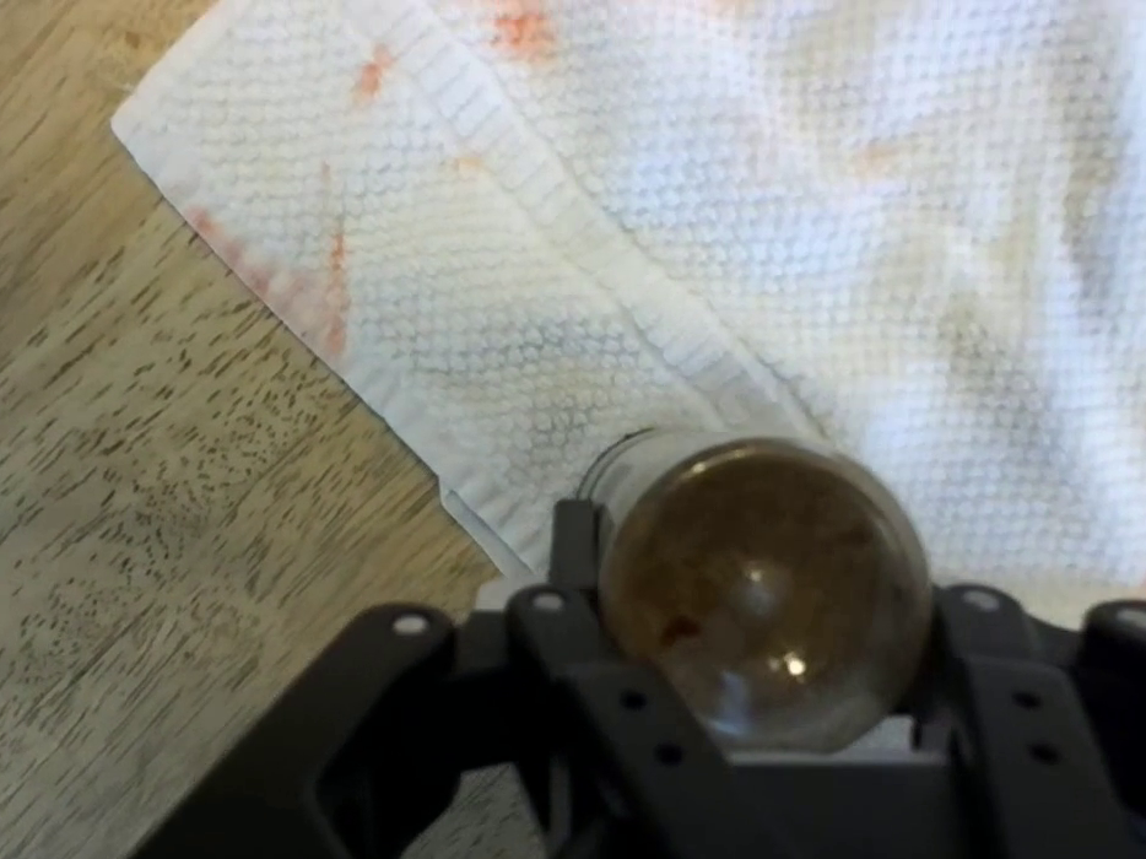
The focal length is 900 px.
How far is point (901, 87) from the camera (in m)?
0.21
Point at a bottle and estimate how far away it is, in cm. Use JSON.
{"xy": [762, 576], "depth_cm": 13.6}
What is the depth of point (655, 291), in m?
0.22
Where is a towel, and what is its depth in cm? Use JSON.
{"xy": [918, 282], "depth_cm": 22.1}
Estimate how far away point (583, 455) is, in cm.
22.5
